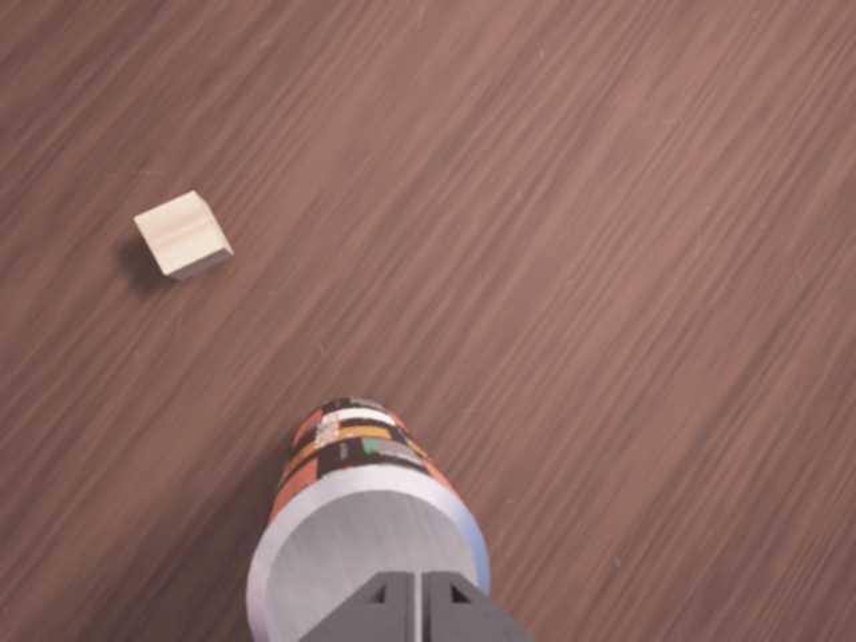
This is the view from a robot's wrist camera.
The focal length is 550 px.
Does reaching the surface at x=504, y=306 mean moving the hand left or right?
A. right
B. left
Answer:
A
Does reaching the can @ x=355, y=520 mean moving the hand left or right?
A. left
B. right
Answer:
A
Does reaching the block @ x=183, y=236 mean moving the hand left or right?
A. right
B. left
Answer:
B
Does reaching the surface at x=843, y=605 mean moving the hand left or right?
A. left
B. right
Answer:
B
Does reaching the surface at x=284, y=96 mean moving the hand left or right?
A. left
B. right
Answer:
A
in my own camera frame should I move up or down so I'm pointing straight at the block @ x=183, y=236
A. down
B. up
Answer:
B
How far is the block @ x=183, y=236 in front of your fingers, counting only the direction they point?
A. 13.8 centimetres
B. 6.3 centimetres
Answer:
A
